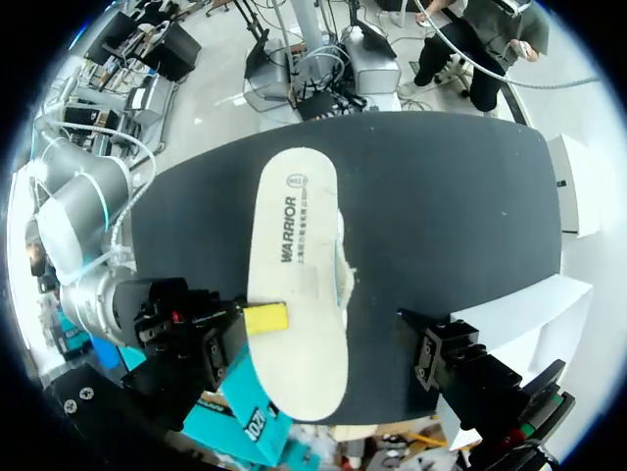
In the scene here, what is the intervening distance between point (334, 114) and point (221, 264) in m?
0.932

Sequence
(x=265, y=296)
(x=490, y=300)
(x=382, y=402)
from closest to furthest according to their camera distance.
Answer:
(x=265, y=296)
(x=490, y=300)
(x=382, y=402)

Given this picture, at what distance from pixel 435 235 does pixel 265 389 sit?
0.325m

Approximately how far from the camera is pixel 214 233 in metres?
0.375

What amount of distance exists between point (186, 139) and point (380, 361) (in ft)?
5.638

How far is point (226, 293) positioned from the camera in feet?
1.244

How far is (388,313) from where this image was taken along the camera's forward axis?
1.091 feet

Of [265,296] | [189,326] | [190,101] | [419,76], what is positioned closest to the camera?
[189,326]

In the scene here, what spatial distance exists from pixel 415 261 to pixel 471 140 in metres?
0.263

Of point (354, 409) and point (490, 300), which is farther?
point (354, 409)

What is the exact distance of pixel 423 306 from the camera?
32.1 cm

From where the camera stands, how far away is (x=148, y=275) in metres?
0.426

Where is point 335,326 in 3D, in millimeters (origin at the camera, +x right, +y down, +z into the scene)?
(12, 66, 152)

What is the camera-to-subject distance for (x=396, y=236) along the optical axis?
1.056 ft

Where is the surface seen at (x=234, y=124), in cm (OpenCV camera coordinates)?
(-55.1, -76.0, 110.8)

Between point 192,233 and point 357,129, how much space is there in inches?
15.22

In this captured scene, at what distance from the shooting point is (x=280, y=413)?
344 mm

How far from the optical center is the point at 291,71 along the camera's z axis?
0.712 meters

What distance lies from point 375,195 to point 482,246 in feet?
0.741

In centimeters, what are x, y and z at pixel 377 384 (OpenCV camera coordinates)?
(12.0, 29.5, 34.4)

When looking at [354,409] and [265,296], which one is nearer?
[265,296]

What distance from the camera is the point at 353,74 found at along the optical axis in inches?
30.88

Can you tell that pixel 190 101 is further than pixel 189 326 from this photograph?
Yes
